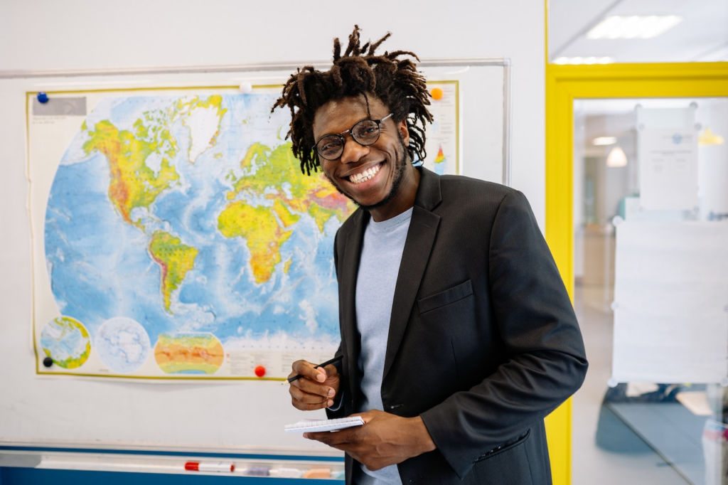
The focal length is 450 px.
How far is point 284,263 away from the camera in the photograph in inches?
74.8

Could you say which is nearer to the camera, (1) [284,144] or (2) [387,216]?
(2) [387,216]

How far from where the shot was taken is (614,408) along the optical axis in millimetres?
1984

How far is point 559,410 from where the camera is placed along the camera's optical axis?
1.88 meters

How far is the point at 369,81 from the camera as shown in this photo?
3.81ft

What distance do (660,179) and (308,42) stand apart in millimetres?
1572

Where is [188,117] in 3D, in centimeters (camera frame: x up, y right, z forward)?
(53, -74, 190)

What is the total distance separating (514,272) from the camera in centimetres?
99

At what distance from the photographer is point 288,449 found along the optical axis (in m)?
1.93

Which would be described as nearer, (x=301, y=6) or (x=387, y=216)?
(x=387, y=216)

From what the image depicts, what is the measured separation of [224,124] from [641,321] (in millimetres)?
1931

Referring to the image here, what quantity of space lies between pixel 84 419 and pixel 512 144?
2.20 meters

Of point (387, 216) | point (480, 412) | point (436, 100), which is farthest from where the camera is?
point (436, 100)

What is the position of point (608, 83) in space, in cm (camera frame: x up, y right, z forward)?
(67, 102, 189)

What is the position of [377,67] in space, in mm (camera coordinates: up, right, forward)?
(483, 38, 1246)

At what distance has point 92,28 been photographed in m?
1.95

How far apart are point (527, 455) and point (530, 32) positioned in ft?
5.03

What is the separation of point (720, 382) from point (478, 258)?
5.25 ft

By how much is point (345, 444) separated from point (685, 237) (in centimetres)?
168

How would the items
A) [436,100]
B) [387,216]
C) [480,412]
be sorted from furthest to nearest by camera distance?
[436,100], [387,216], [480,412]

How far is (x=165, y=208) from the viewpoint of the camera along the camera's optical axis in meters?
1.93

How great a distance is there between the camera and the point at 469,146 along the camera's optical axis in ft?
5.98

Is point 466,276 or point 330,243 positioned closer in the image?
point 466,276
